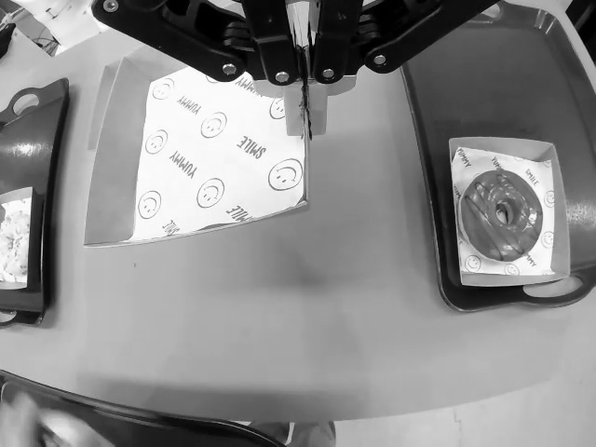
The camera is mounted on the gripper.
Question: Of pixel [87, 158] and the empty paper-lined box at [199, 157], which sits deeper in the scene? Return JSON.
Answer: {"value": "pixel [87, 158]"}

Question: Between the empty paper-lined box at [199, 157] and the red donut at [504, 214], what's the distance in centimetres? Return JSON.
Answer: {"value_cm": 27.4}

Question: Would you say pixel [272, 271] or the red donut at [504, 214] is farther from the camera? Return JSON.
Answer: {"value": "pixel [272, 271]"}

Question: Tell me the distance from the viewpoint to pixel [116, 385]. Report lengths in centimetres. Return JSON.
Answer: {"value_cm": 34.1}

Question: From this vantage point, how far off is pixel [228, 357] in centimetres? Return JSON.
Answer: {"value_cm": 33.0}

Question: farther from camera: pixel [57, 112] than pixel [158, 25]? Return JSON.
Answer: {"value": true}

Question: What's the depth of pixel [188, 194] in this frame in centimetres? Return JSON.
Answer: {"value_cm": 18.0}

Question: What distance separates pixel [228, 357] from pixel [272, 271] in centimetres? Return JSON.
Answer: {"value_cm": 10.5}

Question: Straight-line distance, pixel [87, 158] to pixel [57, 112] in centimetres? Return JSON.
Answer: {"value_cm": 13.0}

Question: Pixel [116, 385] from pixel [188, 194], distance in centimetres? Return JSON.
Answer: {"value_cm": 31.8}

